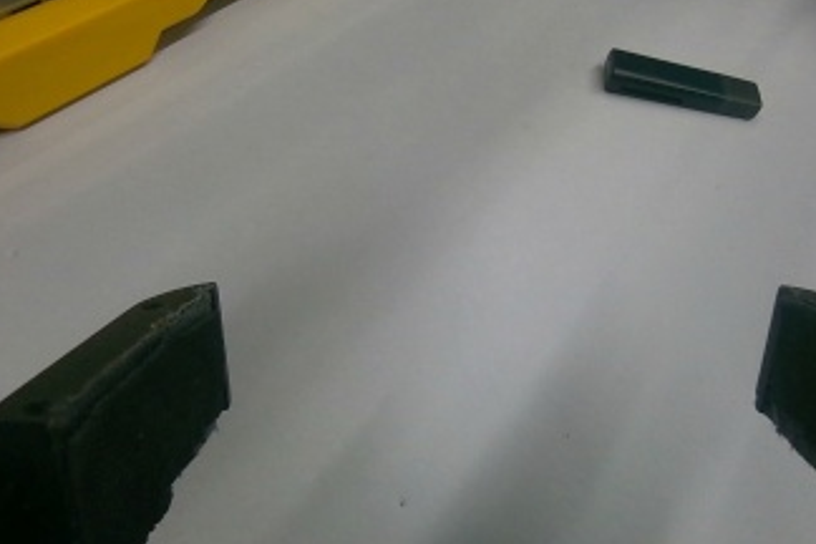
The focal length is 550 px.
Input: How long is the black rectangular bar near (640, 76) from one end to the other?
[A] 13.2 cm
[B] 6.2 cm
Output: B
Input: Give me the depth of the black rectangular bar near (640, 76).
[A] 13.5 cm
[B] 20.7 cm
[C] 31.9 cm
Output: B
